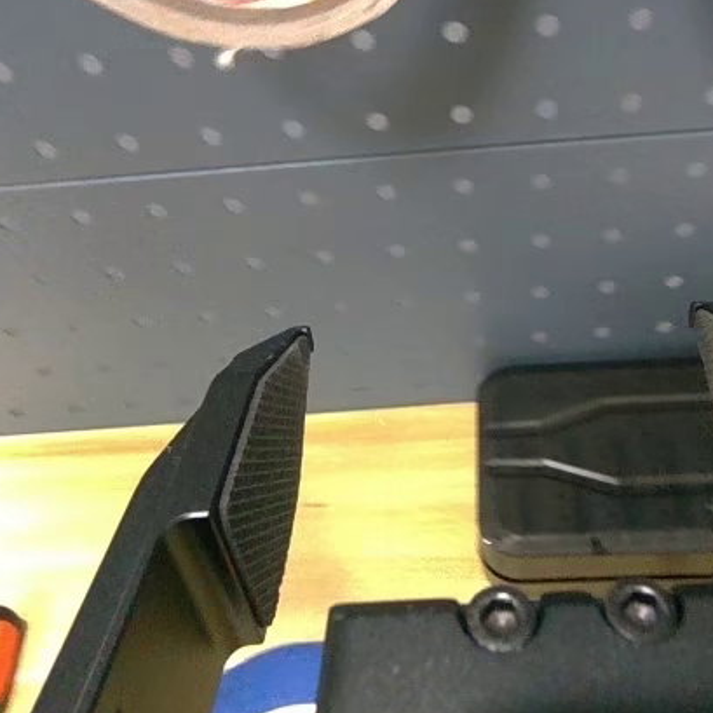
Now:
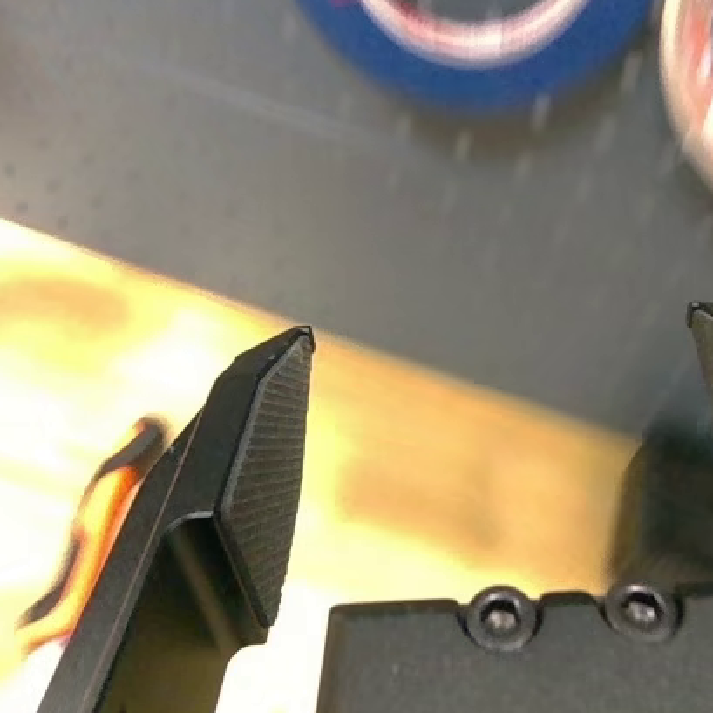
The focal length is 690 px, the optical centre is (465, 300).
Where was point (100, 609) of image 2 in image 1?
on the gripper
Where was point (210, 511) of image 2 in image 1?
on the gripper
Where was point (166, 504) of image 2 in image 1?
on the gripper
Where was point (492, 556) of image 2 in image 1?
[344, 572]
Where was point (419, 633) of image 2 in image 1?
on the gripper
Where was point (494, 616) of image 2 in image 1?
on the gripper
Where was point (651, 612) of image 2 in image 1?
on the gripper
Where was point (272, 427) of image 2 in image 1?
on the gripper
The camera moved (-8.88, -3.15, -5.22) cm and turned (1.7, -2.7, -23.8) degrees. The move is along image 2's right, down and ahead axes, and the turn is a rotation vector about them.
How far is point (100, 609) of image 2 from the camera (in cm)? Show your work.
Same point in image 1: it moves with the camera, so can't triangulate
Depth by eye: about 7.0 cm
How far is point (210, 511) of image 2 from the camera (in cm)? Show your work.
Same point in image 1: it moves with the camera, so can't triangulate
Depth by eye: about 8.1 cm
